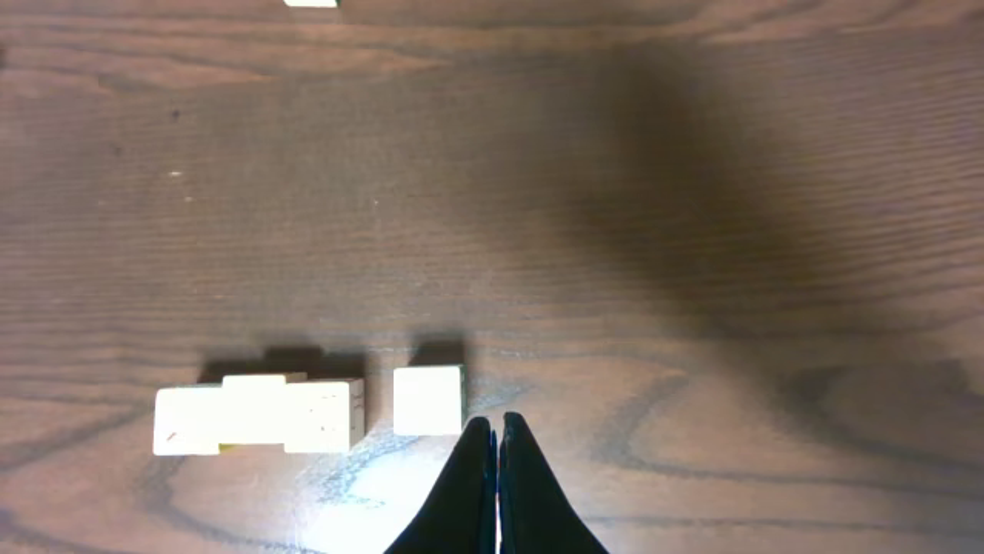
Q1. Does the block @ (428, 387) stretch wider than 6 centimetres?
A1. Nope.

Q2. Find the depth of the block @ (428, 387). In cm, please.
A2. 22.6 centimetres.

